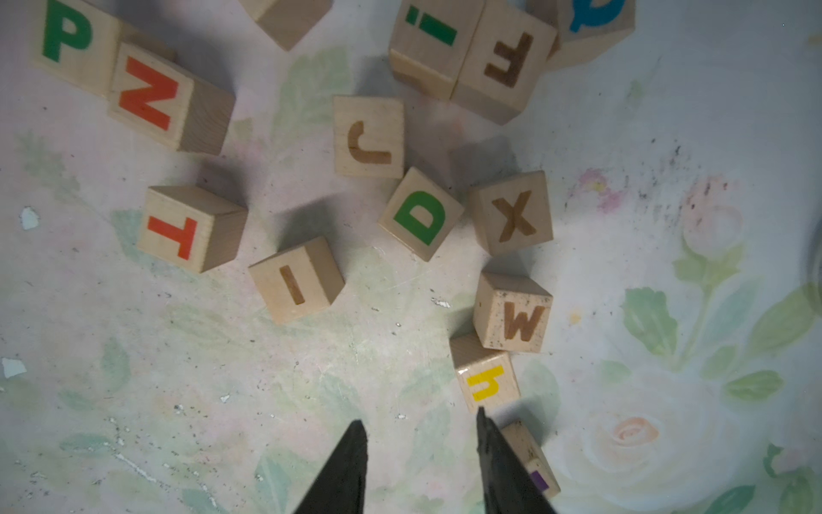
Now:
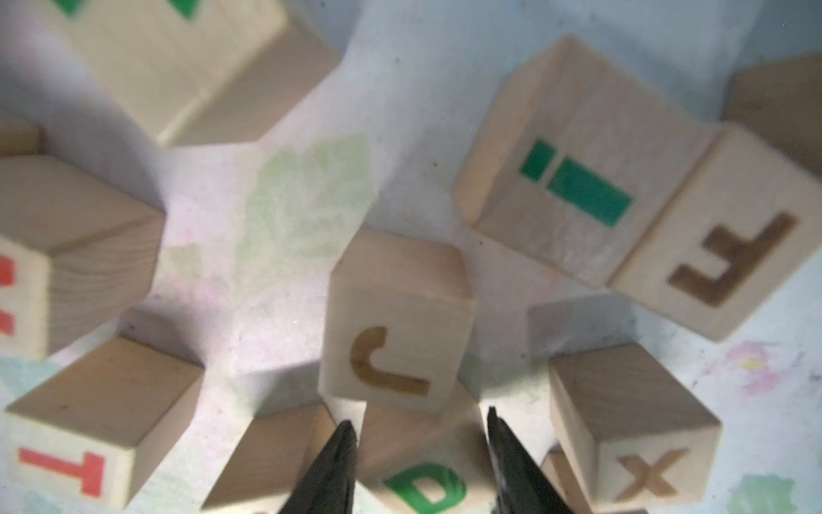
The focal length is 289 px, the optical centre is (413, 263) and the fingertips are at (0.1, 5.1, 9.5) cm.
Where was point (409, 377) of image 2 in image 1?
[380, 152]
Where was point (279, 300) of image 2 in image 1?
[297, 154]
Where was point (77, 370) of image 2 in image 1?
[178, 188]
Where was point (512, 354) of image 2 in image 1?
[443, 185]
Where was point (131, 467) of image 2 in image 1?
[210, 233]
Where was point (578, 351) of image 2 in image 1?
[484, 181]
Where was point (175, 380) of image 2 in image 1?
[233, 204]
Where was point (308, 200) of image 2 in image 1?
[315, 86]
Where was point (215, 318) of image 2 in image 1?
[257, 171]
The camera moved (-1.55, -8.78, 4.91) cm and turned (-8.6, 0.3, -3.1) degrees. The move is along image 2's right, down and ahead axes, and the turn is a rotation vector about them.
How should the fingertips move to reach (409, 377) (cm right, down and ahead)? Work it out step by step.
Same point in image 1: (380, 152)
Lens distortion: small
Without the rotation = (380, 152) rotated by (8.6, -0.3, 3.1) degrees = (384, 97)
Shift in y = 97 − 377 = -280 px
Pixels from centre = 97 − 263 = -166 px
Depth = (focal length × move down − pixels from centre × move ahead) ÷ shift = (289 × (-8.78) − (-166) × 4.91) ÷ (-280) = (-2537.42 − (-815.06)) ÷ (-280) = -1722.36 ÷ (-280) = 6.2 cm
Right of the camera = (x − centre x) × depth ÷ focal length = (409 − 413) × 6.2 ÷ 289 = -0.1 cm
Down from the camera = (y − centre y) × depth ÷ focal length = (377 − 263) × 6.2 ÷ 289 = 2.4 cm
Offset = (right, down, depth) − fingertips = (-0.1, 2.4, 6.2) − (0.1, 5.1, 9.5) = (-0.2, -2.7, -3.3) cm
Is that point where the fingertips would close? no
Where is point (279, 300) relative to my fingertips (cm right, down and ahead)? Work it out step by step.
Same point in image 1: (297, 154)
Lens distortion: small
Without the rotation = (297, 154) rotated by (8.6, -0.3, 3.1) degrees = (294, 94)
Shift in y = 94 − 300 = -206 px
Pixels from centre = 94 − 263 = -169 px
Depth = (focal length × move down − pixels from centre × move ahead) ÷ shift = (289 × (-8.78) − (-169) × 4.91) ÷ (-206) = (-2537.42 − (-829.79)) ÷ (-206) = -1707.63 ÷ (-206) = 8.3 cm
Right of the camera = (x − centre x) × depth ÷ focal length = (279 − 413) × 8.3 ÷ 289 = -3.8 cm
Down from the camera = (y − centre y) × depth ÷ focal length = (300 − 263) × 8.3 ÷ 289 = 1.1 cm
Offset = (right, down, depth) − fingertips = (-3.8, 1.1, 8.3) − (0.1, 5.1, 9.5) = (-3.9, -4.0, -1.2) cm
Is that point where the fingertips would close? no
